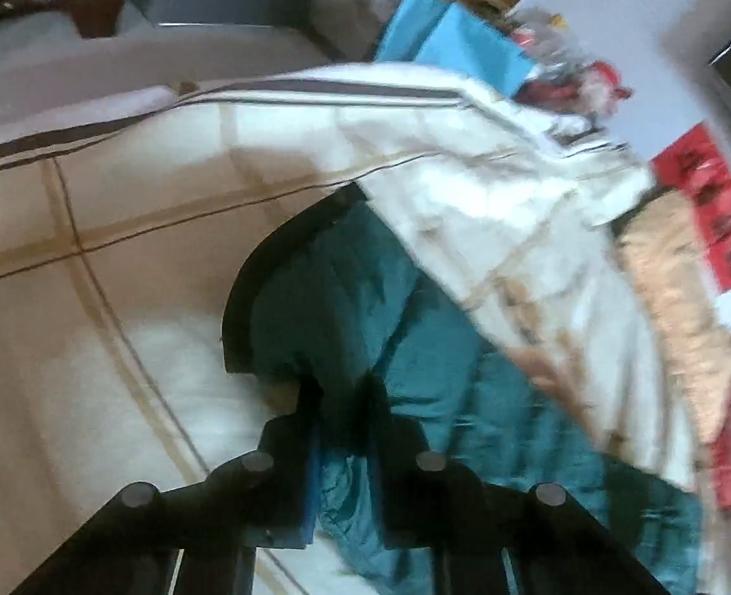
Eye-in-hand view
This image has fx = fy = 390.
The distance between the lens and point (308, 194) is 184mm.
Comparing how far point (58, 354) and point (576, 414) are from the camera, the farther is point (576, 414).
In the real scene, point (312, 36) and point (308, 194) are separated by 1501mm, point to point.
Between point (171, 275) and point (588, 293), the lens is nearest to point (171, 275).
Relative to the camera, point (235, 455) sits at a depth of 110mm.
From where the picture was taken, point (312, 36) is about 1300mm away.
